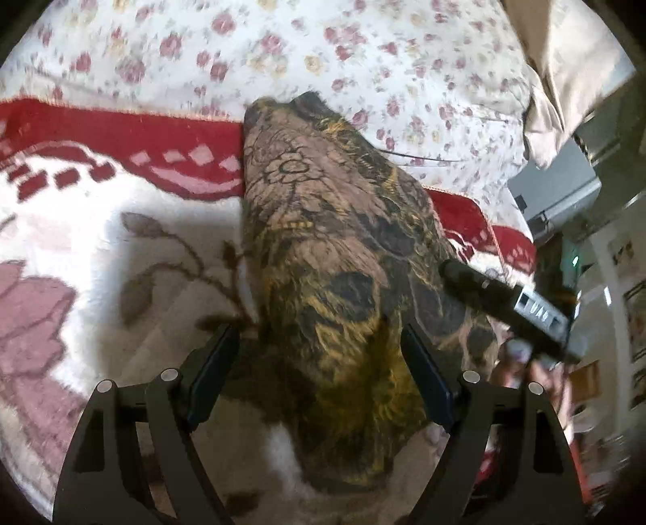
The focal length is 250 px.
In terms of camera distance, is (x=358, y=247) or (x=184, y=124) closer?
(x=358, y=247)

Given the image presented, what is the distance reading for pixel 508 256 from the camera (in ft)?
1.385

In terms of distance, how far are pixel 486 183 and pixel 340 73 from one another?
0.511 m

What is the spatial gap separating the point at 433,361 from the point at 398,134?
0.360 meters

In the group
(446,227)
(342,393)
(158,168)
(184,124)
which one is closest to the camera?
(342,393)

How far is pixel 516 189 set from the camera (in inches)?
26.96

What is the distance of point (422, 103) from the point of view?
1.081 feet

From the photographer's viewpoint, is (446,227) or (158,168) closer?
(158,168)

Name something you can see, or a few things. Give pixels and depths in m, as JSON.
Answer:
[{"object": "rose-print sheet", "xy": [363, 53], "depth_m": 0.244}, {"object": "brown-and-gold patterned garment", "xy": [339, 258], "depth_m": 0.120}]

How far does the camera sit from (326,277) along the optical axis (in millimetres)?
113

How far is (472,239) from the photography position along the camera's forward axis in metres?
0.425

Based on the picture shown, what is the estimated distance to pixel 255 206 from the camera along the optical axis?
14.2 centimetres

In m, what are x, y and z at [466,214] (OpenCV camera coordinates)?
(0.299, -0.102, 0.437)

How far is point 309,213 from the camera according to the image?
5.10 inches

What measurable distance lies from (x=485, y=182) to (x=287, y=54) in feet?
1.883

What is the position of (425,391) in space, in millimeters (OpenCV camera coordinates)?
(40, 48, 79)

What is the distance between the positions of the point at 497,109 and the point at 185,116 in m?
0.658

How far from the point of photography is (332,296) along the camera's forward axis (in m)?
0.110
